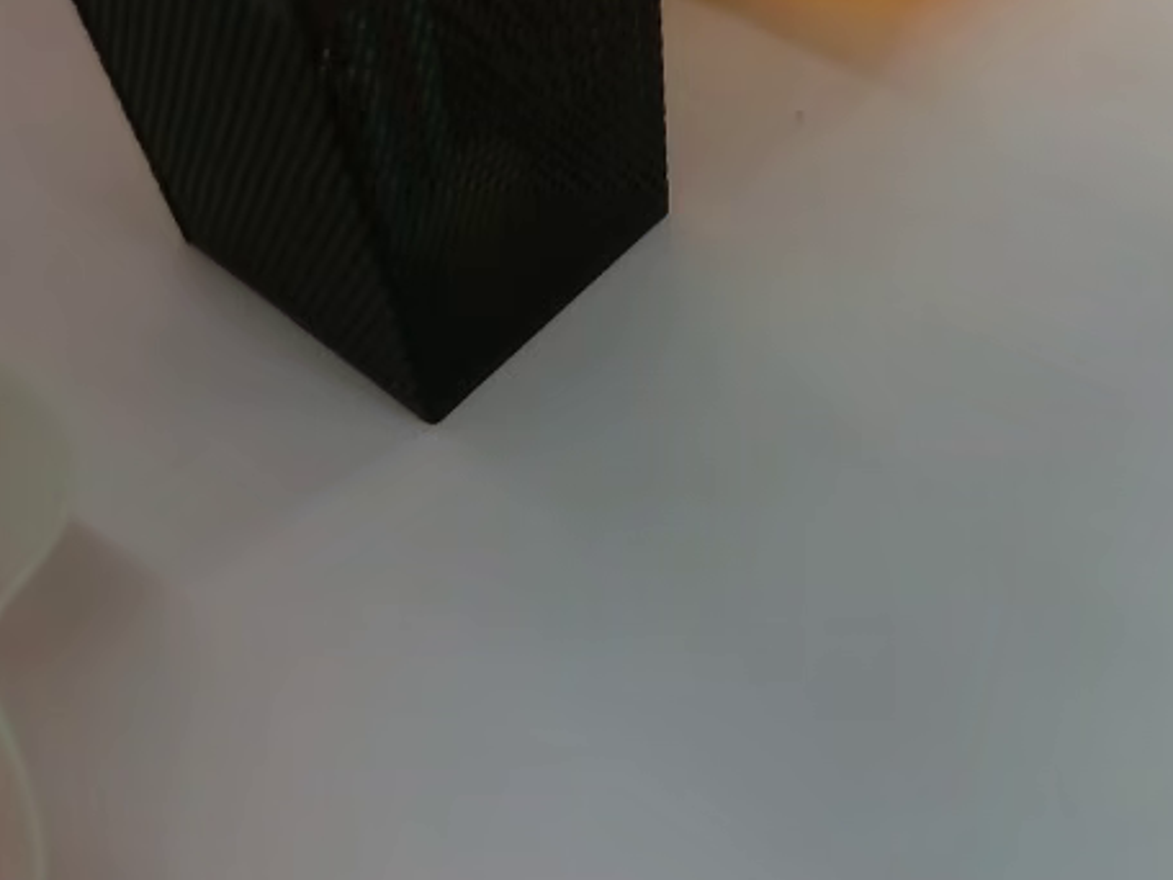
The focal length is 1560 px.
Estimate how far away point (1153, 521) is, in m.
0.296
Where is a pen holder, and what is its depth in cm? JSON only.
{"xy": [402, 124], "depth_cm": 23.9}
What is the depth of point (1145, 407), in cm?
30.8
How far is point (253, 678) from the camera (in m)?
0.275
